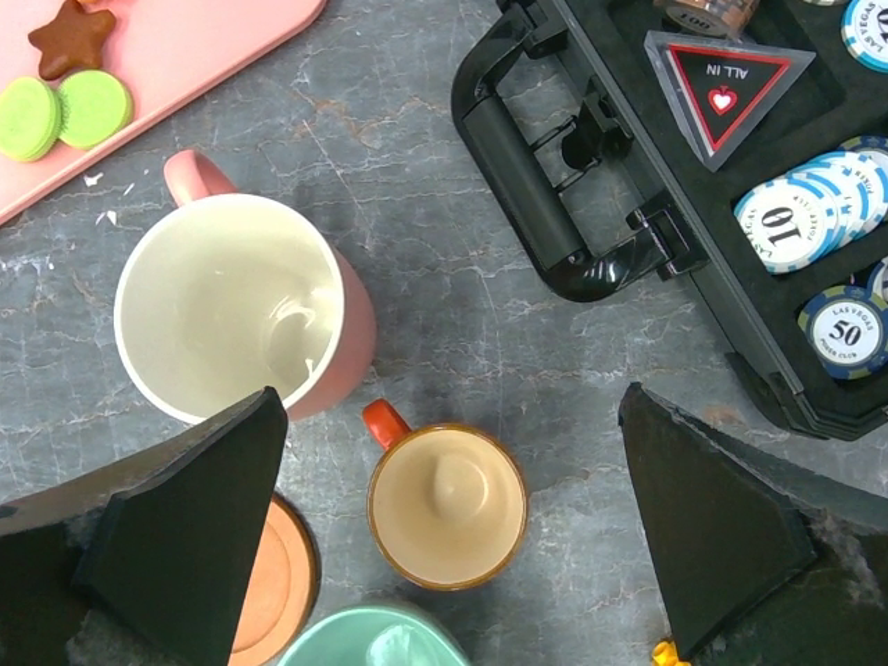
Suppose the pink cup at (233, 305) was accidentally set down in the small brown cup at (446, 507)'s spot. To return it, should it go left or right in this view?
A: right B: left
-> B
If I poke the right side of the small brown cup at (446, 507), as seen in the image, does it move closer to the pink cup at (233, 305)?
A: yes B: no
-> A
